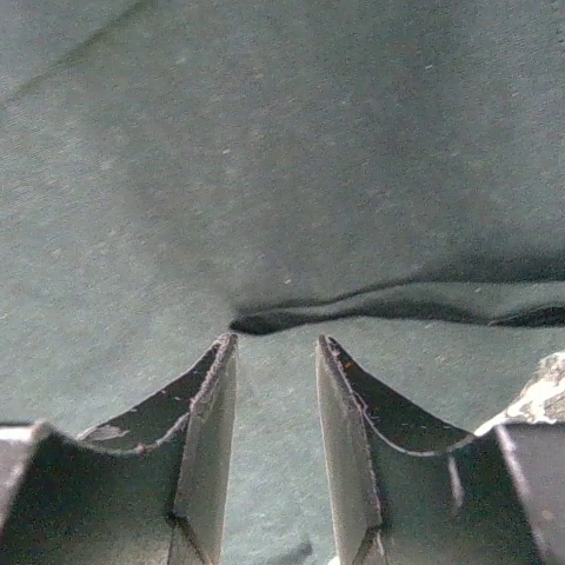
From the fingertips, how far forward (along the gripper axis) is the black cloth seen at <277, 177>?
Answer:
3.2 centimetres forward.
